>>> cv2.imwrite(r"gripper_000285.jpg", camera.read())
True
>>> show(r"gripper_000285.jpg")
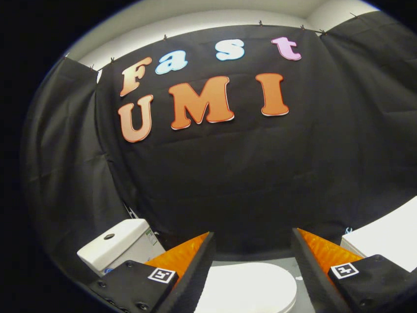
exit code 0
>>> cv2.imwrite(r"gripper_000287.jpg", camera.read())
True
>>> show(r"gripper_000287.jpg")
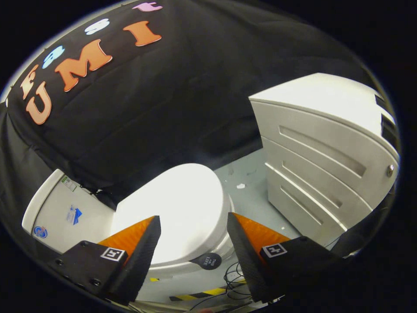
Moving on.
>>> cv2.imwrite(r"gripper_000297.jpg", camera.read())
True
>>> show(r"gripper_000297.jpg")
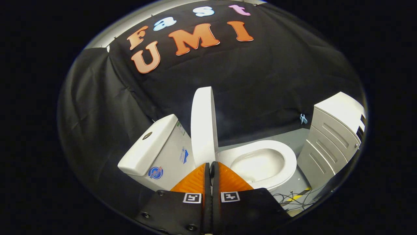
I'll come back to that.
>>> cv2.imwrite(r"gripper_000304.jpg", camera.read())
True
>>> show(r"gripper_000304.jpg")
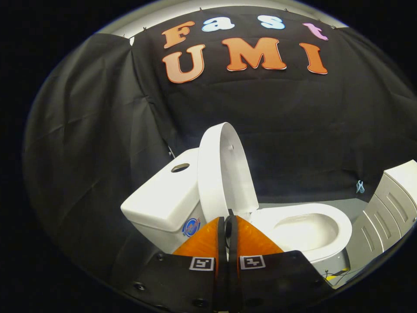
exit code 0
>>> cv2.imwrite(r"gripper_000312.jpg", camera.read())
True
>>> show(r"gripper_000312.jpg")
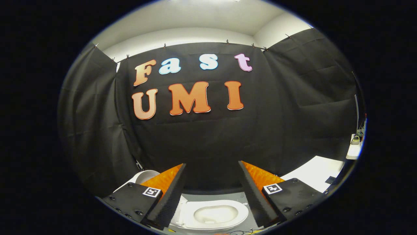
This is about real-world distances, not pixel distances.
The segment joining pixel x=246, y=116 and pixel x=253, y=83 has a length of 0.483m.
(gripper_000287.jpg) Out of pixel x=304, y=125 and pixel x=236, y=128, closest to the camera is pixel x=304, y=125.
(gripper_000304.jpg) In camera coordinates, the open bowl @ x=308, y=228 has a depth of 0.419m.
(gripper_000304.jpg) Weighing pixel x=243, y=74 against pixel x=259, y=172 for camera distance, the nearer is pixel x=243, y=74.
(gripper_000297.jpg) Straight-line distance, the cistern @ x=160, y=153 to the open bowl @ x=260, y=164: 0.531m.
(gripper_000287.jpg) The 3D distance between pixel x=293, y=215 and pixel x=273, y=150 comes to 0.332m.
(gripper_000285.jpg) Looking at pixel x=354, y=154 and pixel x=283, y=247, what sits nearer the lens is pixel x=354, y=154.
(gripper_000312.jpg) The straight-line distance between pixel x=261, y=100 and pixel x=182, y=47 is 1.286m.
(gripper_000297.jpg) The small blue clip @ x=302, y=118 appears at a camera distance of 1.004m.
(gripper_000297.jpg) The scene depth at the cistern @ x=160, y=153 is 0.285m.
